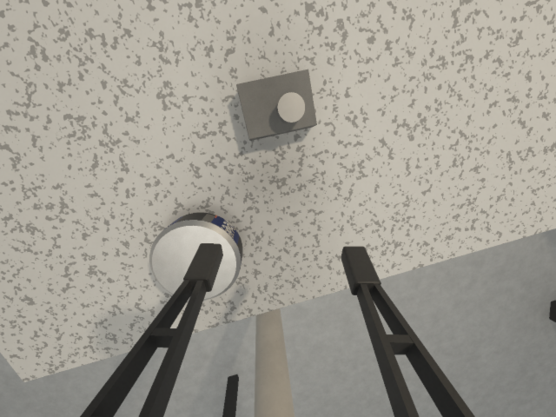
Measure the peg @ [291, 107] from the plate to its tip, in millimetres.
13
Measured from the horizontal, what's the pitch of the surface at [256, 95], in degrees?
0
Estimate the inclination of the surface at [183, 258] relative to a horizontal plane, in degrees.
0
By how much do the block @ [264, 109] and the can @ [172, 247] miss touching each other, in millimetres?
83
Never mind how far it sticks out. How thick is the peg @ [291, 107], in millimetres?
23
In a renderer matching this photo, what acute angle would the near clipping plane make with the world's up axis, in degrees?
75
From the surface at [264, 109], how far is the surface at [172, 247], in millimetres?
149
